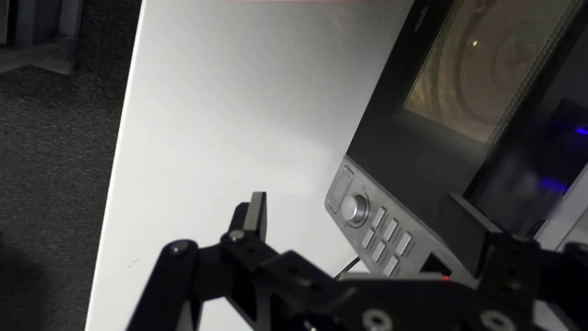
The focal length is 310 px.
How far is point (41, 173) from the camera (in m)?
1.217
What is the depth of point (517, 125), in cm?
23.0
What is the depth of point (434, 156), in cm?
28.7
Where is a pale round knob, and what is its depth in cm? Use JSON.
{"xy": [354, 205], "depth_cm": 35.6}
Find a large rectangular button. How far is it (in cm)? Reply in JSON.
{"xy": [407, 237], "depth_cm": 29.0}
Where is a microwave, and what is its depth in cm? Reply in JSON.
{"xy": [464, 162], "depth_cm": 25.9}
